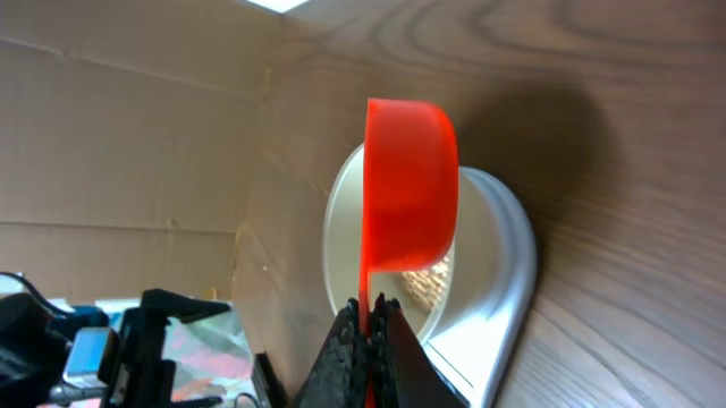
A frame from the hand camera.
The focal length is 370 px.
Depth of point (x=560, y=360) from the viewer in m? Round it. Return JSON.
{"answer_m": 0.25}
how far away is point (x=153, y=350) from the camera in this shot
[m] Round it. Return JSON.
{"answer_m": 0.38}
What is the distance between the camera and point (x=219, y=368) in m? Round it. Return JSON.
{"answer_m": 1.19}
I need the actual distance from point (x=153, y=350) to point (x=560, y=360), not the on-screen one. [m] Round it. Return JSON.
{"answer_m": 0.38}
Which is nearer to us in this shot, point (x=306, y=275) or point (x=396, y=353)? Return JSON.
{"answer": "point (x=396, y=353)"}
